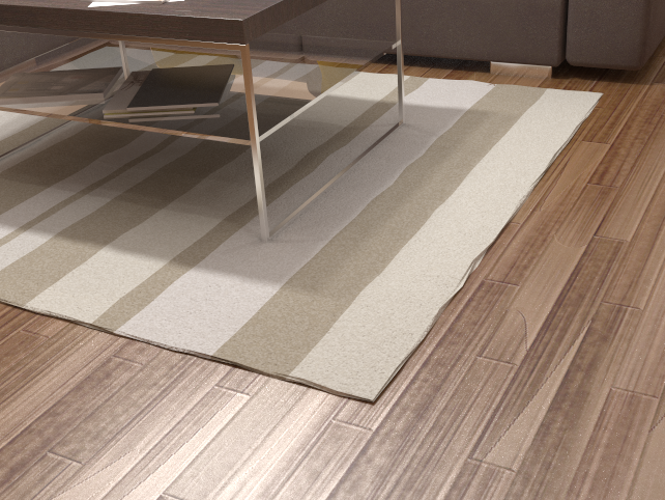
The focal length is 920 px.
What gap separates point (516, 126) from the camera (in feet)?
9.32

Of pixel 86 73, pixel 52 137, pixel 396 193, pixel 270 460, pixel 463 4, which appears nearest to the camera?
pixel 270 460

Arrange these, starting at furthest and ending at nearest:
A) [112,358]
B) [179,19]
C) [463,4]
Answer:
[463,4] > [179,19] > [112,358]

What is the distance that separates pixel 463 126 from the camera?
287 cm

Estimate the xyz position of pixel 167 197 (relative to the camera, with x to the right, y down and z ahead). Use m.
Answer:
(-0.46, -0.15, 2.55)

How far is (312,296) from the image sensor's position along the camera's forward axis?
80.1 inches

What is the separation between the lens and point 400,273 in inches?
82.9

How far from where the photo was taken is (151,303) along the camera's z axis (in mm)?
2053

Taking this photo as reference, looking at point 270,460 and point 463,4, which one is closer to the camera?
point 270,460

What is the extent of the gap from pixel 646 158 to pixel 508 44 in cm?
82

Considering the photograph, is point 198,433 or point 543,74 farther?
point 543,74

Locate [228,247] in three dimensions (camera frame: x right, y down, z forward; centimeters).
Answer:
(-26, -1, 226)

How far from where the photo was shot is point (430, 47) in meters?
3.36

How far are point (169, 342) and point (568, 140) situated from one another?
4.63 feet

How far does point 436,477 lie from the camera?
4.98 feet

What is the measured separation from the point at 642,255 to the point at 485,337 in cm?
50

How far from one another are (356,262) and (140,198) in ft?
2.41

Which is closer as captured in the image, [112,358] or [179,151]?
[112,358]

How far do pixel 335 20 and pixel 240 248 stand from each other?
152cm

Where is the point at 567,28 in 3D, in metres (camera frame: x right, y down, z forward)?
(0.79, -0.74, 3.13)

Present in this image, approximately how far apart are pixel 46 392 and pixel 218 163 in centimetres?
111

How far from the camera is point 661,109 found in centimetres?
291

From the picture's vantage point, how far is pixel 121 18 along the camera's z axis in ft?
7.09
